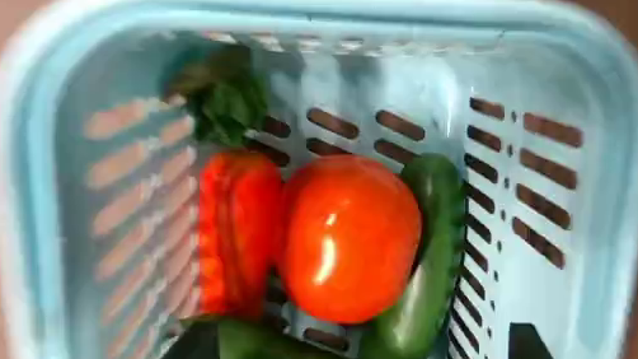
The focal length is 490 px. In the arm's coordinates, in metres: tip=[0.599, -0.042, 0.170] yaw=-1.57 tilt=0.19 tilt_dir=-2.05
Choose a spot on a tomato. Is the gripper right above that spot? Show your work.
Tomato: pixel (351, 238)
Spot straight below the gripper: (346, 231)
Offset right in the picture ≈ 0.002 m
Offset up in the picture ≈ -0.004 m
Picture right, in the arm's axes = (cos(yaw), sin(yaw)) = (cos(-1.57), sin(-1.57)) = (0.001, -1.000)
Picture up, in the arm's axes = (-sin(yaw), cos(yaw)) = (1.000, 0.001)
Move = offset right × picture right + offset up × picture up = 0.002 × (0.001, -1.000) + (-0.004) × (1.000, 0.001) = (-0.004, -0.002) m
New position = tip + move = (0.599, -0.042) + (-0.004, -0.002) = (0.595, -0.044) m
Distance to move = √((-0.004)² + (-0.002)²) = 0.004 m
Lined up (within 0.02 m)? 0.004 < 0.02, so yes
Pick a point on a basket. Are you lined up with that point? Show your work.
Basket: pixel (596, 231)
Spot straight below the gripper: (346, 231)
Offset right in the picture ≈ 0.087 m
Offset up in the picture ≈ 0.020 m
Picture right, in the arm's axes = (cos(yaw), sin(yaw)) = (cos(-1.57), sin(-1.57)) = (0.001, -1.000)
Picture up, in the arm's axes = (-sin(yaw), cos(yaw)) = (1.000, 0.001)
Move = offset right × picture right + offset up × picture up = 0.087 × (0.001, -1.000) + 0.020 × (1.000, 0.001) = (0.020, -0.087) m
New position = tip + move = (0.599, -0.042) + (0.020, -0.087) = (0.619, -0.129) m
Distance to move = √(0.020² + (-0.087)²) = 0.089 m
Lined up (within 0.02 m)? 0.089 ≥ 0.02, so no
